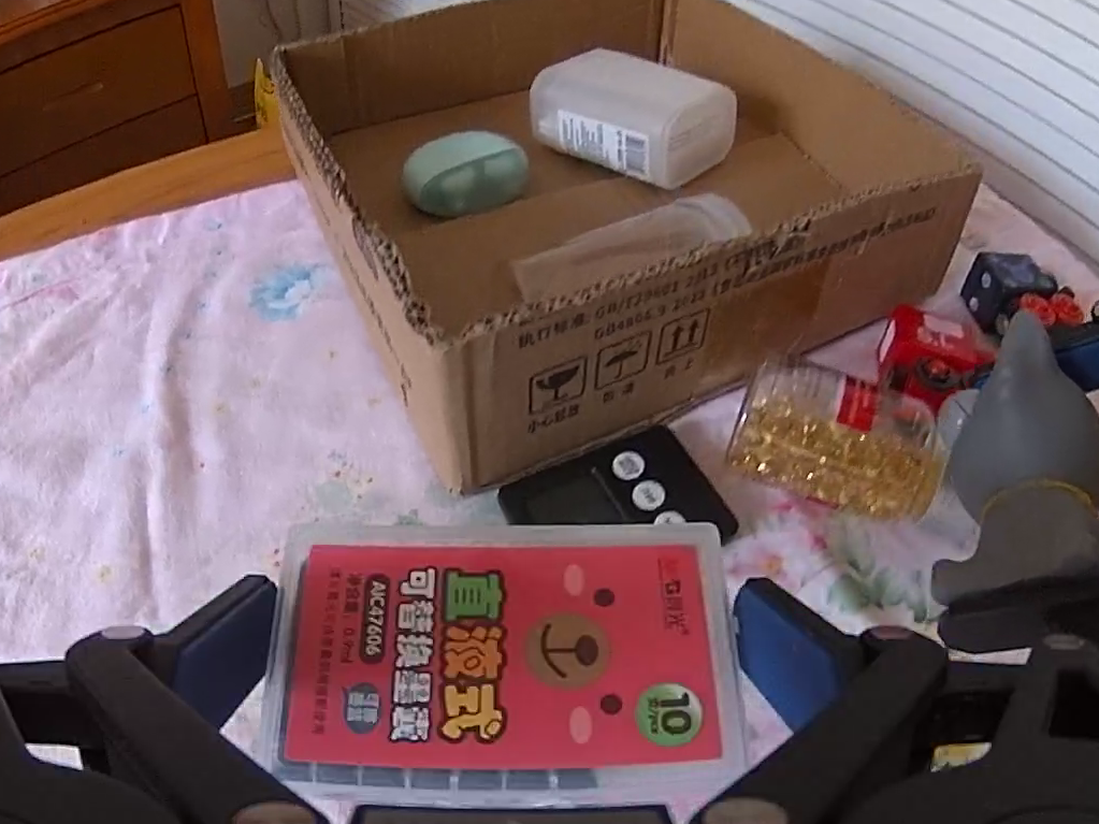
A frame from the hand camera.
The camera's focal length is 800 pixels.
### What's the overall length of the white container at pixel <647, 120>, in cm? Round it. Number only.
10

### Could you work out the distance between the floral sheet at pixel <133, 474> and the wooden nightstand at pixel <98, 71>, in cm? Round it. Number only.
91

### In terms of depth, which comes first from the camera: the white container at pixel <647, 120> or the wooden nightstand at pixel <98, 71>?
white container

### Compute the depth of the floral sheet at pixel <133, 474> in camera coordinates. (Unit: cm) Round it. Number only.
28

